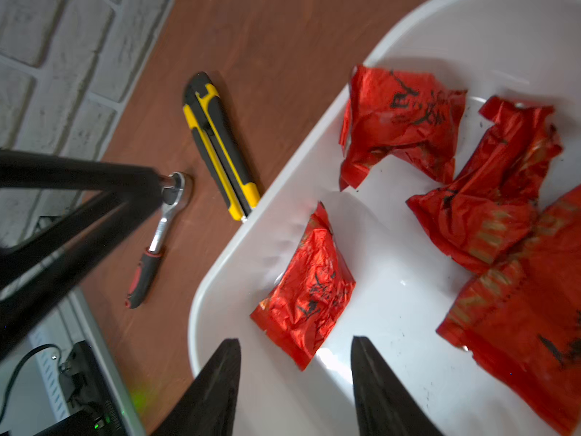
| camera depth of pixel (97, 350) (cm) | 31.7 |
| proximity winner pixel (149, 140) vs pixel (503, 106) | pixel (503, 106) |
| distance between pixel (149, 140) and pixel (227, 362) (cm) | 28.7 |
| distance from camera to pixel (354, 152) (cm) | 12.1 |
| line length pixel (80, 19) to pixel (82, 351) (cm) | 38.1 |
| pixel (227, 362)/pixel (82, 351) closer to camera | pixel (227, 362) |
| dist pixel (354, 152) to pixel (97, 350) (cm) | 38.5 |
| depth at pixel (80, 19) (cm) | 30.1 |
